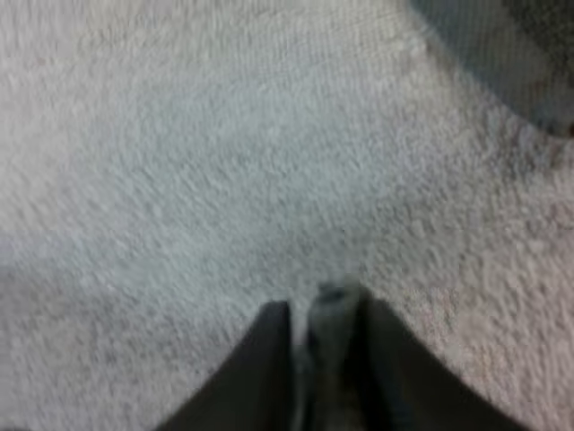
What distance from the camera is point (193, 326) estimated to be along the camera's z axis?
7.56 inches

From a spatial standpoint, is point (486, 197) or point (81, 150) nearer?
point (486, 197)

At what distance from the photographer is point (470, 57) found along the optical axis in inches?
6.22

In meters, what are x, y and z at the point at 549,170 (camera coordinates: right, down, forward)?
(0.070, -0.015, 0.151)

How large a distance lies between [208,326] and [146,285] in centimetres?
3.0

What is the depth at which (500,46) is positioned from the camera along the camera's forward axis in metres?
0.153

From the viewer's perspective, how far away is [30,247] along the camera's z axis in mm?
222

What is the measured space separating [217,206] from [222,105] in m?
0.035

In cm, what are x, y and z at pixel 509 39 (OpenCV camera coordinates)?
(5.9, -5.1, 15.2)

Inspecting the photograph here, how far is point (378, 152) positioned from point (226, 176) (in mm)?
54

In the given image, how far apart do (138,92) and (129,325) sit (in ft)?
0.283

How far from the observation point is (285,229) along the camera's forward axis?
18.0 centimetres

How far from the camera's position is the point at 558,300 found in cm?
14.9

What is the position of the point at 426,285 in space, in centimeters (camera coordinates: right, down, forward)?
(3.9, 1.8, 16.2)

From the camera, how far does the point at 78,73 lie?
8.49 inches

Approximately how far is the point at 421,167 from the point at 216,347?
0.091m

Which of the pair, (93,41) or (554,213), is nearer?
(554,213)

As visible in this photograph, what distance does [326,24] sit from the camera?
0.582 ft

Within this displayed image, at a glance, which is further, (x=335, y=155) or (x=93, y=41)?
(x=93, y=41)

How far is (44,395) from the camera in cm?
21.7

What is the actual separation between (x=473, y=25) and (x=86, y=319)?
0.552 feet
